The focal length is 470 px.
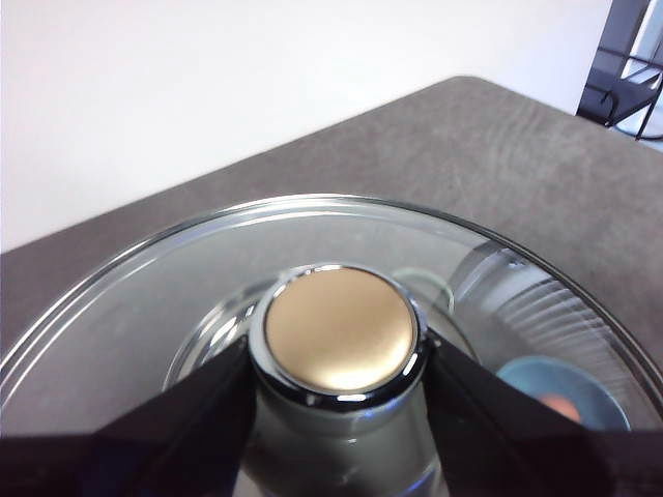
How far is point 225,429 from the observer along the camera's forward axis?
0.327 feet

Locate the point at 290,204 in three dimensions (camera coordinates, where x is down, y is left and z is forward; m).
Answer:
(-0.021, 0.023, 0.225)

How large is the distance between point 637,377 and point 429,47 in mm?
966

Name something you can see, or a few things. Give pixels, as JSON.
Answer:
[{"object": "egg", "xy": [559, 407]}]

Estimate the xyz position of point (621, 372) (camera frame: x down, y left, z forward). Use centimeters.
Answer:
(4.5, -10.2, 17.0)

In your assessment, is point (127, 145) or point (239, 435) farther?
point (127, 145)

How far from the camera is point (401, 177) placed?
31.42 inches

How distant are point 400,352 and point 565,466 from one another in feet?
0.15

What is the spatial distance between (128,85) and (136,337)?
574 millimetres

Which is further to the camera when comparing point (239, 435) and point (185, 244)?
point (185, 244)

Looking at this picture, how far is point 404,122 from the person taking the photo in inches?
37.09

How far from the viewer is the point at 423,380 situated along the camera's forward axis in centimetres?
11.9

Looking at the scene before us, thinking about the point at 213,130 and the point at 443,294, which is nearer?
the point at 443,294

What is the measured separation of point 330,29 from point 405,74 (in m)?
0.24

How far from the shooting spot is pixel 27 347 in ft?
0.57

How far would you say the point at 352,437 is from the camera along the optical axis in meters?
0.11

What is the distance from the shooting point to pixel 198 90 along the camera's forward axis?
72.4 cm

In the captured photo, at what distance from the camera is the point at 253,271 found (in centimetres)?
21.0
